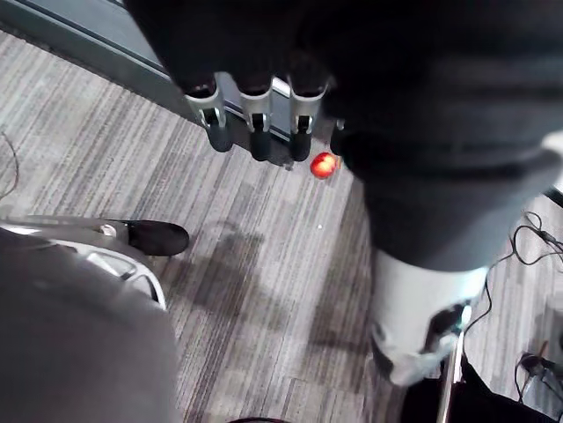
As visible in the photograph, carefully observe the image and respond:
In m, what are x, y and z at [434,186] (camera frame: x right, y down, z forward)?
(0.033, -0.008, 0.062)

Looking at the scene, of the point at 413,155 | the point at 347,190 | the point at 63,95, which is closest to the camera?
the point at 413,155

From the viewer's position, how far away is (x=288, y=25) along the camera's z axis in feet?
0.217

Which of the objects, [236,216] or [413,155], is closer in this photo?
[413,155]

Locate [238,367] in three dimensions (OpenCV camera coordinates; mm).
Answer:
(-106, 297, 543)

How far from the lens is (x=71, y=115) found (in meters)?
0.497

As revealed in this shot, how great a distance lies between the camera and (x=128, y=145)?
52.4cm

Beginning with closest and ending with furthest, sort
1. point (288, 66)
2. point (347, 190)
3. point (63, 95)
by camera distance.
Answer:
point (288, 66) < point (63, 95) < point (347, 190)

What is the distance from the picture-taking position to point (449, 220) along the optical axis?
0.220 ft

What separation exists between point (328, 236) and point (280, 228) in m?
0.124

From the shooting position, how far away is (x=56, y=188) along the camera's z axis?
47.7 centimetres

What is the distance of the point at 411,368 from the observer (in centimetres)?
10.6

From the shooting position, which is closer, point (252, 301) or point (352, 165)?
point (352, 165)

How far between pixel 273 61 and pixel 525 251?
3.799 feet

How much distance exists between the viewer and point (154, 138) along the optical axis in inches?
21.28

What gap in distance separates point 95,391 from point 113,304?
45 millimetres

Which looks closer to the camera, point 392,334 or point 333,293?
point 392,334

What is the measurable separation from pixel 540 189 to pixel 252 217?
0.548 metres

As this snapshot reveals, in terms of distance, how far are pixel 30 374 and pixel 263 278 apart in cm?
52.2

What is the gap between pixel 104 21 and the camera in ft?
1.340

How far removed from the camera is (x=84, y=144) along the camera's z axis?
0.499m

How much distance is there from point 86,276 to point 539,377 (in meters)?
1.223

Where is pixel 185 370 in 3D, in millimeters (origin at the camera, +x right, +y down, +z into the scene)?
(-203, 286, 514)
